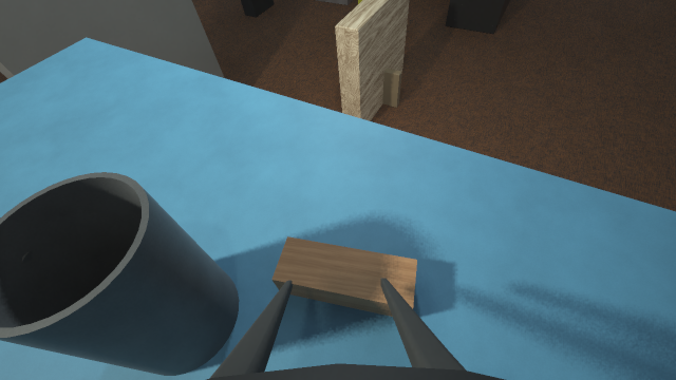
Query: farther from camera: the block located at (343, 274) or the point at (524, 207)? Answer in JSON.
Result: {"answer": "point at (524, 207)"}
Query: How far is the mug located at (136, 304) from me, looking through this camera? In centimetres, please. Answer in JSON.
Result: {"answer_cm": 12.0}
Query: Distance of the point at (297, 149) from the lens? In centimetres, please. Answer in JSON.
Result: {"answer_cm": 28.8}
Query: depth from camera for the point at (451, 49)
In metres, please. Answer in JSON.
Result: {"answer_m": 2.091}
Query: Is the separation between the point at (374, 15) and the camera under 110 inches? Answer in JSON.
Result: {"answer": true}
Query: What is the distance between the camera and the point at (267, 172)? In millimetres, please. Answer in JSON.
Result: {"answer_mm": 274}
